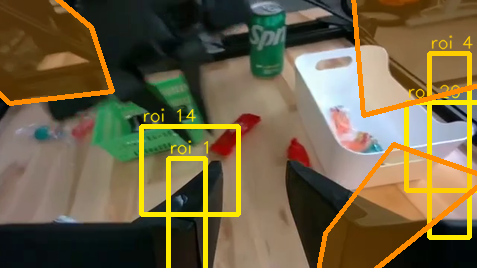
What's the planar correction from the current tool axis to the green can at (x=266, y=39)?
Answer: Shift it 1.5 in to the right and 2.3 in up.
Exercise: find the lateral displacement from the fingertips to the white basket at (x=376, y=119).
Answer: Should be 7.9 in to the right.
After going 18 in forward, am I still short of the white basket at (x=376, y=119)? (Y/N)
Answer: N
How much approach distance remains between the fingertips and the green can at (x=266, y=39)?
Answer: Roughly 13.0 in.
